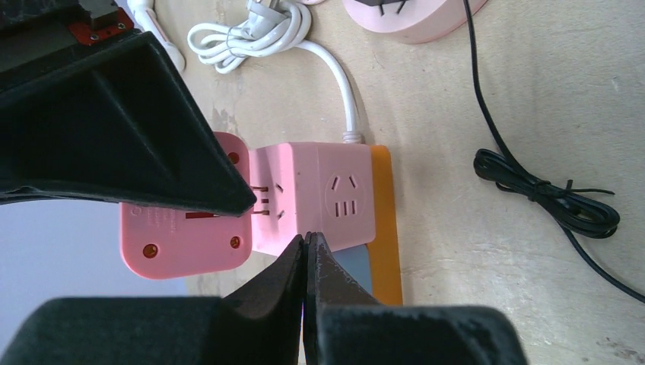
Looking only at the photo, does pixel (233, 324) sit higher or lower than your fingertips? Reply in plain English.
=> Pixel (233, 324) is lower in the photo.
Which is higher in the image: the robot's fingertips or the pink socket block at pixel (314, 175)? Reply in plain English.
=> In the image, the pink socket block at pixel (314, 175) appears higher than the robot's fingertips.
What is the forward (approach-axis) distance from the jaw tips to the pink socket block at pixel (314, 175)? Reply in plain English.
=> Counting only the direction the gripper points, the pink socket block at pixel (314, 175) is ahead of the jaw tips by 33 mm.
